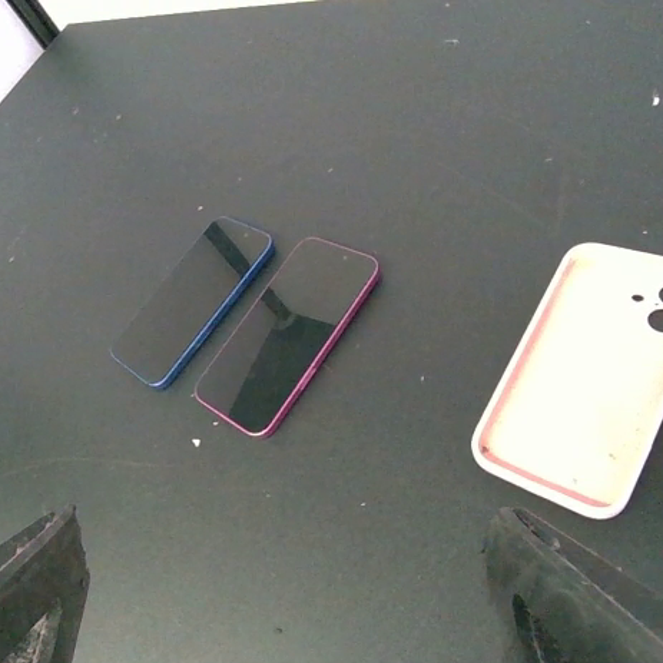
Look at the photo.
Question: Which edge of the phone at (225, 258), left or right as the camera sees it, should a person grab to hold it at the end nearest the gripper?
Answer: Right

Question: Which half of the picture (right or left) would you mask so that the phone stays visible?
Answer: Right

